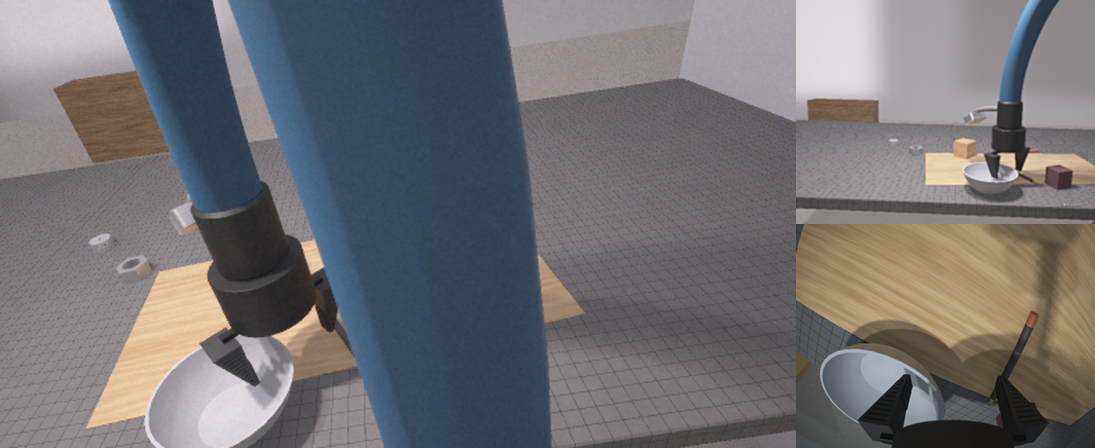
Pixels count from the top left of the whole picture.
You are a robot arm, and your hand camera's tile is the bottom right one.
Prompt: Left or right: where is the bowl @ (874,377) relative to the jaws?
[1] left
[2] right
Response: 1

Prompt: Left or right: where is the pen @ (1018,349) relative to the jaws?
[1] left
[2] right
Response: 2

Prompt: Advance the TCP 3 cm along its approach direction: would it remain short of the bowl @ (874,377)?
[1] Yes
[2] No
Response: 2

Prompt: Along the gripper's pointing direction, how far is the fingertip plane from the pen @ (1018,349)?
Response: 13 mm.

